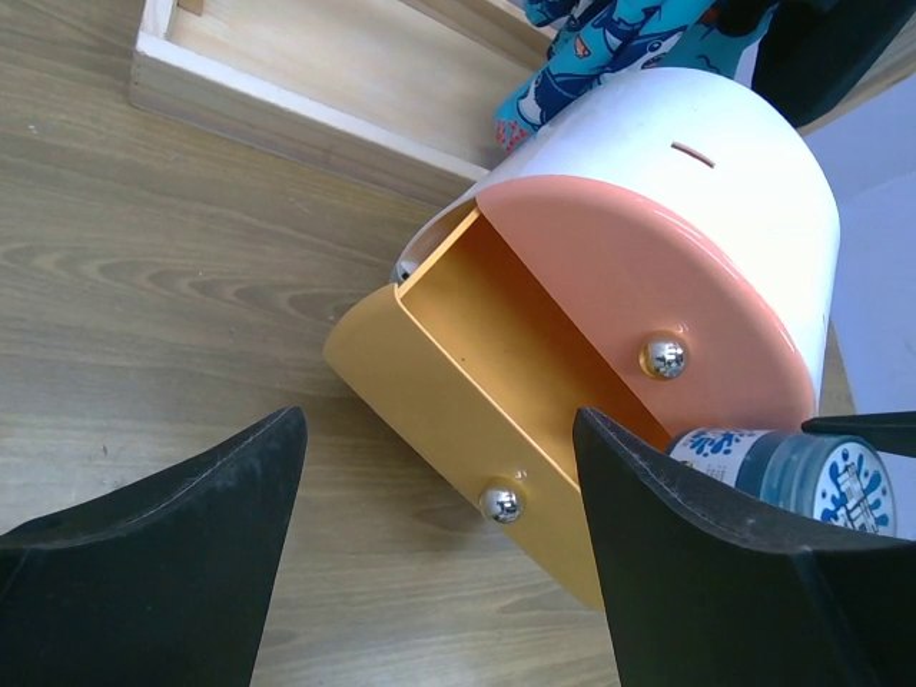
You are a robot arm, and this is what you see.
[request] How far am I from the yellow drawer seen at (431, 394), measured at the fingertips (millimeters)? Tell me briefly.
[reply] Approximately 104 millimetres.
